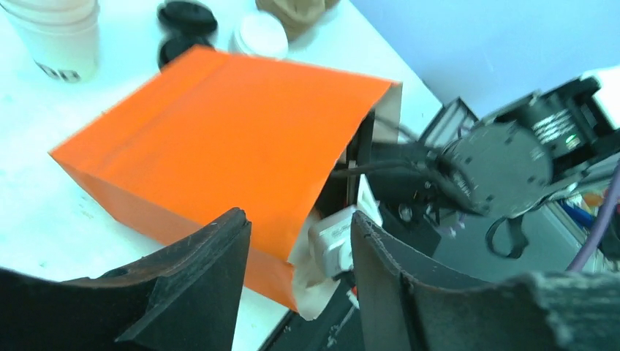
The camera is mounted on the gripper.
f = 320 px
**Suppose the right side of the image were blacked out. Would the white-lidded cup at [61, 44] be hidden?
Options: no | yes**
no

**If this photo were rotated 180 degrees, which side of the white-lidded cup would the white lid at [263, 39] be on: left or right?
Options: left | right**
left

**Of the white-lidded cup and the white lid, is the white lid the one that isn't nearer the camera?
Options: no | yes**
yes

